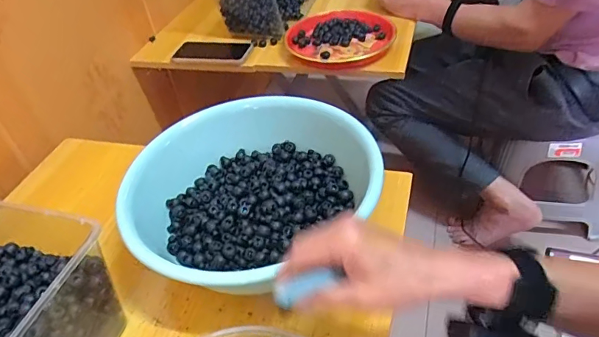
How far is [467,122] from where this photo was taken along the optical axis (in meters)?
1.002

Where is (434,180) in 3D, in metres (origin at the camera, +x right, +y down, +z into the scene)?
(0.316, 0.028, 1.051)

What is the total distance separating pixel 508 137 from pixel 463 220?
223mm

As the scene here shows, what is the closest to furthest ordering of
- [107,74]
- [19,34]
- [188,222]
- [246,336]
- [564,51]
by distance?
[246,336]
[188,222]
[19,34]
[564,51]
[107,74]

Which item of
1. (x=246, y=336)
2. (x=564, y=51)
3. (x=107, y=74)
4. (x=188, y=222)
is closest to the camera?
(x=246, y=336)

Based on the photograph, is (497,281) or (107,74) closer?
(497,281)

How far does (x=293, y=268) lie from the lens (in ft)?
1.127

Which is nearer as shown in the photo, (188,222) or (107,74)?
(188,222)

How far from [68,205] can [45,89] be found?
24.4 centimetres

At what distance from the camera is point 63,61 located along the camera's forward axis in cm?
83.0

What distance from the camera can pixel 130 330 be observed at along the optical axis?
500mm

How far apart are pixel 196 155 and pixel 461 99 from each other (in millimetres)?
619

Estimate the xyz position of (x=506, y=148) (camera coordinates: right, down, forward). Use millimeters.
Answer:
(474, -46, 1028)

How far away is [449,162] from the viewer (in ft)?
3.426

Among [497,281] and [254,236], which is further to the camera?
[254,236]

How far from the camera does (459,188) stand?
1.046 m

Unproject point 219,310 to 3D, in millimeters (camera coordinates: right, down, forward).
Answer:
(-90, 159, 504)

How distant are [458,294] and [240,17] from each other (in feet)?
2.673

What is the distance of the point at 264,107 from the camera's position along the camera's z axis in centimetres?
61.6

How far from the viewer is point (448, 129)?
3.406 ft

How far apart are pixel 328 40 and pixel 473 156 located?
0.433 m

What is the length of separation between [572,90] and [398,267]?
0.703m

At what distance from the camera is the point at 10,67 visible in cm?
72.8
